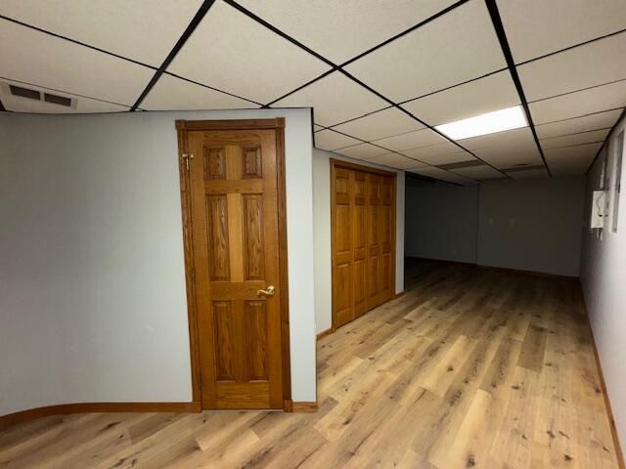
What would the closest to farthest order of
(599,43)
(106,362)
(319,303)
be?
(599,43) < (106,362) < (319,303)

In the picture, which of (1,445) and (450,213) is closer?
(1,445)

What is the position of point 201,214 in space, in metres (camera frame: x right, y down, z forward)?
(-0.83, -0.15, 1.98)

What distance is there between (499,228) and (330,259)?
585 centimetres

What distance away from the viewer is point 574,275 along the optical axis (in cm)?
591

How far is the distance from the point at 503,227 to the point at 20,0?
8428 mm

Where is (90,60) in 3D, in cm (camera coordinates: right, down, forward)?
(-106, -84, 127)

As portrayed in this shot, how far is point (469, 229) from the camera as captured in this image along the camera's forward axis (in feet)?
24.8

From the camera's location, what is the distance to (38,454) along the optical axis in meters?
1.76

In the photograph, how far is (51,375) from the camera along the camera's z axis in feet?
6.80

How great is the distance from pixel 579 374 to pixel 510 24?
124 inches

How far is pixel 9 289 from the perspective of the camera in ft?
6.39

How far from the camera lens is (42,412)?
208 centimetres

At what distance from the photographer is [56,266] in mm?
2008

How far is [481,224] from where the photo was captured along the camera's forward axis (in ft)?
23.7

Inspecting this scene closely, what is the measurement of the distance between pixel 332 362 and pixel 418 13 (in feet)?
9.45

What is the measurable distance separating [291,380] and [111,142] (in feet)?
7.50

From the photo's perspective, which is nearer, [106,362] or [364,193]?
[106,362]

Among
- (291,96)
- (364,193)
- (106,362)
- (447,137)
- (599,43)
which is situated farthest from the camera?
(364,193)

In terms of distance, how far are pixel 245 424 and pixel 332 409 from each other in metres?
0.68

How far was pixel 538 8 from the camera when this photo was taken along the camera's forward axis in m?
0.95

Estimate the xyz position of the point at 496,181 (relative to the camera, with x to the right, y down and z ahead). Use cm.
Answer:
(469, -136, 677)

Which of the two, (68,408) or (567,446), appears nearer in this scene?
(567,446)
